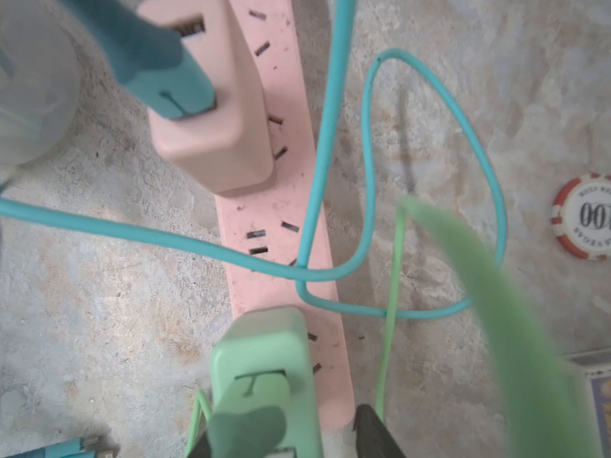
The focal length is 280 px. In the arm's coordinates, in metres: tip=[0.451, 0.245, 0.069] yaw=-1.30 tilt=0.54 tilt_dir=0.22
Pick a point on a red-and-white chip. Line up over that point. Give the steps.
Red-and-white chip: pixel (595, 213)
Going straight down, the gripper lands at: (296, 418)
Offset right in the picture ≈ 0.153 m
Offset up in the picture ≈ 0.076 m
Picture right, in the arm's axes = (cos(yaw), sin(yaw)) = (cos(-1.30), sin(-1.30)) = (0.267, -0.964)
Picture up, in the arm's axes = (-sin(yaw), cos(yaw)) = (0.964, 0.267)
Move = offset right · picture right + offset up · picture up = 0.153 · (0.267, -0.964) + 0.076 · (0.964, 0.267) = (0.114, -0.127) m
Target = tip + move = (0.451, 0.245) + (0.114, -0.127) = (0.565, 0.118) m
Distance to move = √(0.114² + (-0.127)²) = 0.171 m
Lined up before moving (within 0.02 m)? 0.171 ≥ 0.02, so no
